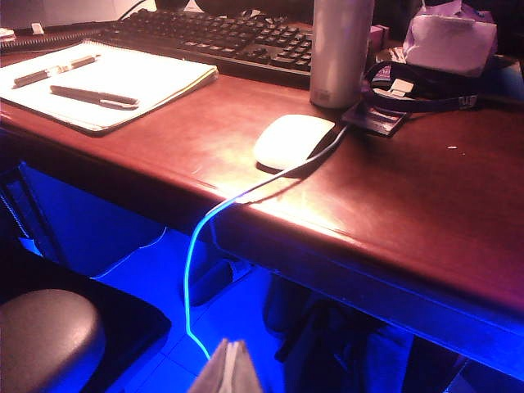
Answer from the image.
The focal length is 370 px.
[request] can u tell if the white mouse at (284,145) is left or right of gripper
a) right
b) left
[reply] a
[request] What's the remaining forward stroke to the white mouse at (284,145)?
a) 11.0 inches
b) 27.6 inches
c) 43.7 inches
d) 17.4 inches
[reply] a
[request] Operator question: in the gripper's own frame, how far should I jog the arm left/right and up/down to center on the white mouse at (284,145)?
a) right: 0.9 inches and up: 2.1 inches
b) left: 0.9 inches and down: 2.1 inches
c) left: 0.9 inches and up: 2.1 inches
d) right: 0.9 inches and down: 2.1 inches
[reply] d
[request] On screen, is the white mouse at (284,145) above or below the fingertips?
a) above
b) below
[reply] a
